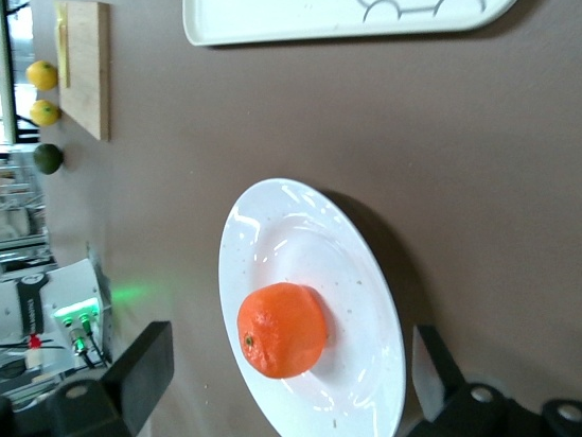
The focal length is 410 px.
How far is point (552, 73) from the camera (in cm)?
19.8
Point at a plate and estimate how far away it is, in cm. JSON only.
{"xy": [342, 257], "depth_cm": 31.0}
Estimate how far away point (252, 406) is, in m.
0.45
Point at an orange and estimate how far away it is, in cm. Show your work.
Position in the image: (284, 330)
Endpoints: (271, 284), (294, 376)
Size in pixels = √((294 − 271)² + (376 − 284)²) = 95 px
True size ≈ 7.1 cm
Distance = focal length × true size / size in pixels = 410 × 7.1 / 95 = 30.6 cm
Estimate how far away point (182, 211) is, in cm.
54.2
